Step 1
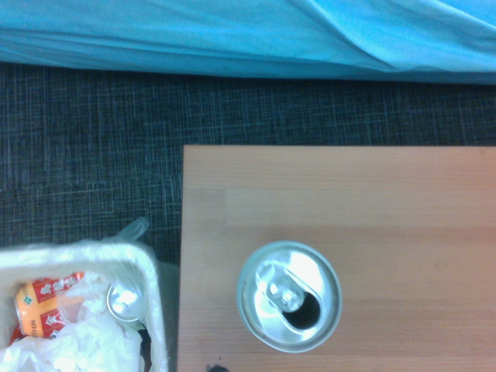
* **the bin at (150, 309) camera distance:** 45.9 centimetres
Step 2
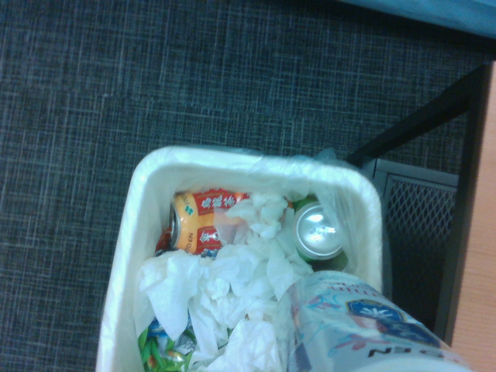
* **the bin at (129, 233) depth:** 40.6 centimetres
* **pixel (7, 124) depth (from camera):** 76.7 centimetres
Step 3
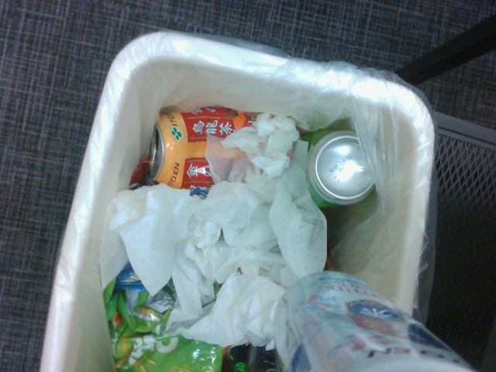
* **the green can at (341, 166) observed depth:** 34.2 centimetres
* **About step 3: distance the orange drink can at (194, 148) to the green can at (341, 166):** 12.6 centimetres
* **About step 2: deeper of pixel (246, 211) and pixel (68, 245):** Pixel (68, 245)
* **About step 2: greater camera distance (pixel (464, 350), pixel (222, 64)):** Pixel (222, 64)
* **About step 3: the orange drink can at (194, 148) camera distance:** 39.6 centimetres
